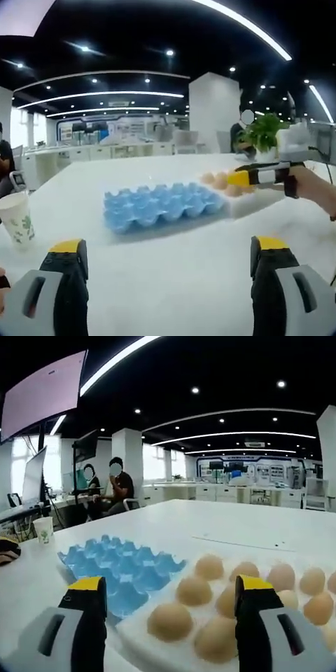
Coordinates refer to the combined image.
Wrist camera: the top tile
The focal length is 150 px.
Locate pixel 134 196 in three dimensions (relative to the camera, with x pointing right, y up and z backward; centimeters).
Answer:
(-7.0, -6.0, -30.2)

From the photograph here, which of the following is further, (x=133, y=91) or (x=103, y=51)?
(x=133, y=91)

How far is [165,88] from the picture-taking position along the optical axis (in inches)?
187.29

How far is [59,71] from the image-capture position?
7.917 ft

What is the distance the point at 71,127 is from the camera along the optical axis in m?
4.860

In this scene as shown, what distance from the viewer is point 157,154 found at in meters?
2.889

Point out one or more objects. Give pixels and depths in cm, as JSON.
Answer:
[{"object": "eggs", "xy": [220, 182], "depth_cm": 36.1}]

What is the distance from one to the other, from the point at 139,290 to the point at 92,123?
5.829 metres

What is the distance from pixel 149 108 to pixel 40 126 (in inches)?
177.82

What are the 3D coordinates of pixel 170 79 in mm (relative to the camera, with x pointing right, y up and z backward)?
(97, 2781, -4145)

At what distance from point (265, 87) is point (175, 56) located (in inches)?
115.99

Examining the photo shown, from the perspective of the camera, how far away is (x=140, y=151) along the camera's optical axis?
9.594ft

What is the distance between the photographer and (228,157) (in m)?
1.127

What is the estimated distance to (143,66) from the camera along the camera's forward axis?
3.179 meters

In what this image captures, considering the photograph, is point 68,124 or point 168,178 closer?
point 168,178

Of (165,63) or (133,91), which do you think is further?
(133,91)

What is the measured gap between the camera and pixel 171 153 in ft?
9.774

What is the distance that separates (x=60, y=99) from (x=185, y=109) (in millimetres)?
4944
